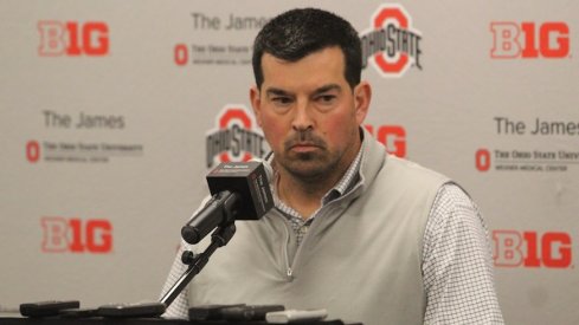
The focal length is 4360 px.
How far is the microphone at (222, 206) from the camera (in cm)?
434.7
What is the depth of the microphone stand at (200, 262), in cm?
428.9
